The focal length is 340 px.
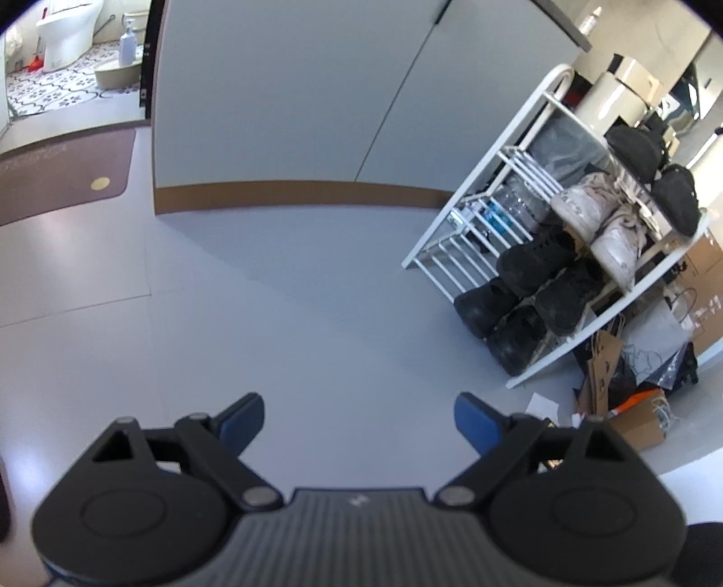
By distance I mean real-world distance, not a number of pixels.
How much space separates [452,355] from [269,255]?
18.52 inches

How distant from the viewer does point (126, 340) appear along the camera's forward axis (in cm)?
49.3

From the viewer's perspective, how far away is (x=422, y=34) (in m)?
0.478

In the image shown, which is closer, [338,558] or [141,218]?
[338,558]

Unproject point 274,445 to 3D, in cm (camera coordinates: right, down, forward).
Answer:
(-14.0, 21.4, 50.8)

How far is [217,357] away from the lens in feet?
1.798

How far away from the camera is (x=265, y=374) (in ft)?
1.863

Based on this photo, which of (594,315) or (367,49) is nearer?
(367,49)

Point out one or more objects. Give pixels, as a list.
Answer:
- white shoe rack (532, 172)
- brown mat (59, 176)

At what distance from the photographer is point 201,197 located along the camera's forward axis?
66.6 centimetres

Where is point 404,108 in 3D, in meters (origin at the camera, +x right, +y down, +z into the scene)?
(0.103, -0.475, 0.648)

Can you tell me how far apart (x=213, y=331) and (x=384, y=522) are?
58.5 centimetres

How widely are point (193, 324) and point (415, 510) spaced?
0.597 m

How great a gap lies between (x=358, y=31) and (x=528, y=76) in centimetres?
50.1

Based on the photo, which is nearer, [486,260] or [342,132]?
[342,132]

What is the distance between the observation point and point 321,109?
0.587 meters

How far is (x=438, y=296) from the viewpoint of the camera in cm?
83.3

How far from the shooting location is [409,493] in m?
0.061
